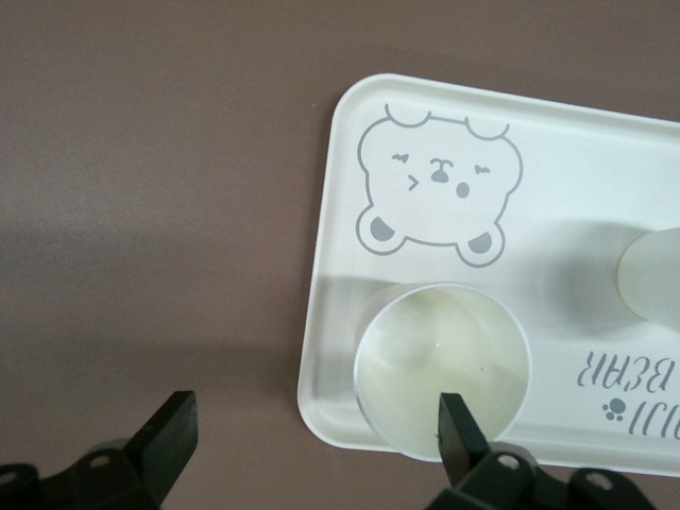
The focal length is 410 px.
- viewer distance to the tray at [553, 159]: 10.1 inches.
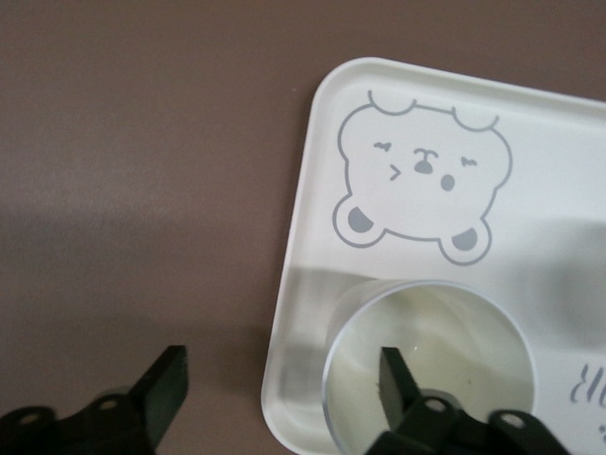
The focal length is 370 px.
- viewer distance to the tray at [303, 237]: 8.2 inches.
